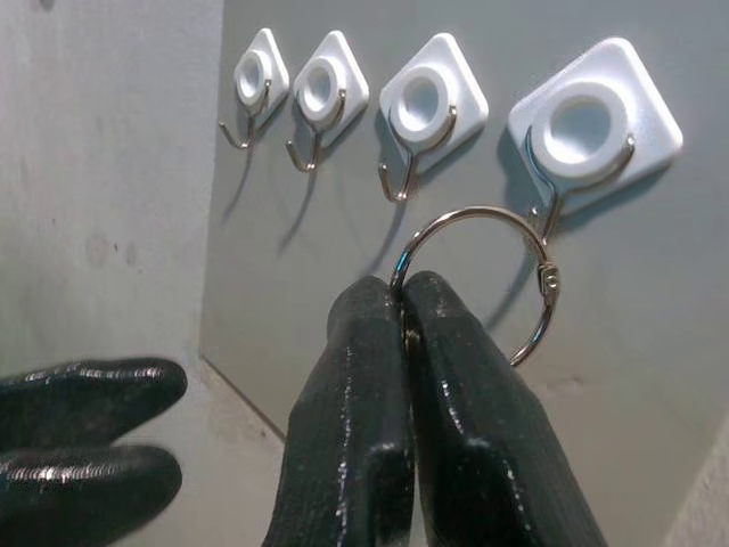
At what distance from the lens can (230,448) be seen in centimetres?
30.4

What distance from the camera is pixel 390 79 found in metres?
0.183

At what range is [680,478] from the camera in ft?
0.393

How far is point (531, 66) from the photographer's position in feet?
0.468

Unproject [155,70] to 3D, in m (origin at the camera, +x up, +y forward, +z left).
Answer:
(0.144, 0.334, 0.152)

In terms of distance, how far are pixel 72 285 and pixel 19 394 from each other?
44.6 centimetres

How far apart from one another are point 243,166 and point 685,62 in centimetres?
21.6

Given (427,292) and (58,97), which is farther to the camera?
(58,97)

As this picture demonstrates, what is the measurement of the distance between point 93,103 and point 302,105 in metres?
0.309

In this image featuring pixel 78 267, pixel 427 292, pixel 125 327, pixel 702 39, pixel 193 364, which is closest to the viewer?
pixel 427 292

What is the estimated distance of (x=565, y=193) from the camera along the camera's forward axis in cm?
13.2

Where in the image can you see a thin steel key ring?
(484,279)

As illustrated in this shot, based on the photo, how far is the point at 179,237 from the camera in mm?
325

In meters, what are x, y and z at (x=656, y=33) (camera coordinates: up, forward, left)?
(0.060, 0.119, -0.075)

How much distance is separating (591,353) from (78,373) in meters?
0.153

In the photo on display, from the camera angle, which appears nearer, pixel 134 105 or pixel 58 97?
pixel 134 105

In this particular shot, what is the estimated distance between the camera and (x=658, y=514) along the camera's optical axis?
0.405 feet

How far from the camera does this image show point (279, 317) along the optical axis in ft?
0.816
